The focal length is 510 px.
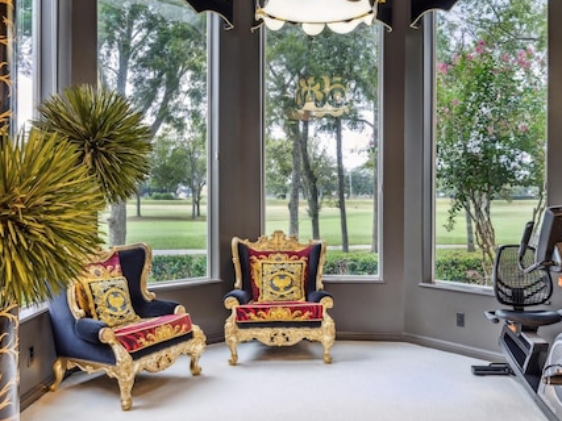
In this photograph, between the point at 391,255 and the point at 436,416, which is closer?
the point at 436,416

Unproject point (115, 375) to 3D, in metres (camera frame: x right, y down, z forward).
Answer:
(-1.11, 1.10, 3.50)

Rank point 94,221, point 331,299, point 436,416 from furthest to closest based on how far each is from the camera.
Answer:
point 331,299 → point 436,416 → point 94,221

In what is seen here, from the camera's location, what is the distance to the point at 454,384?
12.5 ft

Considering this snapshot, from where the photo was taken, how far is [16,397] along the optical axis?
101 inches

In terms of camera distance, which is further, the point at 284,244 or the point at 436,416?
the point at 284,244

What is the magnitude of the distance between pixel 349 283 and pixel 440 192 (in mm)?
1262

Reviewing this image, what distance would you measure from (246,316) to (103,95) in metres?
2.32

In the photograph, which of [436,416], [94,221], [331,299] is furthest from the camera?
[331,299]

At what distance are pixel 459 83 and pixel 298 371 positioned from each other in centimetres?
291

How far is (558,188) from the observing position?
12.9ft

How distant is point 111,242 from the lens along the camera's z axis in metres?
4.62

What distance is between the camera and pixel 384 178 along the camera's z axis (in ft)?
16.3

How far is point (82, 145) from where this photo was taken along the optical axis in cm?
263

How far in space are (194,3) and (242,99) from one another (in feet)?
3.27

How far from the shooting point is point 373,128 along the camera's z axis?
198 inches

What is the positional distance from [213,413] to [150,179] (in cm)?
230

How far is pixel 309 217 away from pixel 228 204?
85cm

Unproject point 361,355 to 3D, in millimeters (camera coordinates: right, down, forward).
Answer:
(714, 1282, 4510)

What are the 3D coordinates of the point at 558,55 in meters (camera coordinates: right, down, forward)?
(2.23, -1.24, 3.91)

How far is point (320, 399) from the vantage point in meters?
3.57

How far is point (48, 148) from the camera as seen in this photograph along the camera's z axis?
197 centimetres
